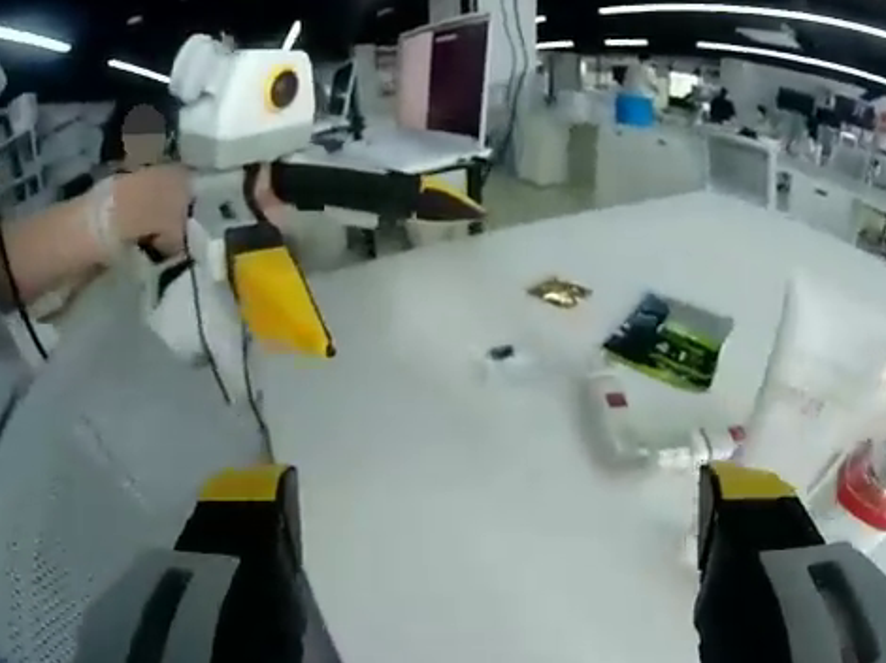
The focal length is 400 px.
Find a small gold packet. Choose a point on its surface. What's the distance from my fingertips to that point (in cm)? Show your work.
Where the fingertips would meet: at (531, 458), depth ≈ 12.8 cm
Small gold packet: at (558, 291), depth ≈ 49.3 cm
Ahead = object depth - fingertip depth = 49.3 - 12.8 = 36.5 cm
Right of the fingertips ≈ 6.4 cm
Down from the fingertips ≈ -6.1 cm
Distance = √(ahead² + right² + down²) = √(36.5² + 6.4² + (-6.1)²) = 37.6 cm
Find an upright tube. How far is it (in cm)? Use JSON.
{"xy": [826, 388], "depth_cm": 11.3}
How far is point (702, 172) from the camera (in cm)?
192.3
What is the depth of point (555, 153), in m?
3.516
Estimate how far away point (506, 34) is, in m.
3.950
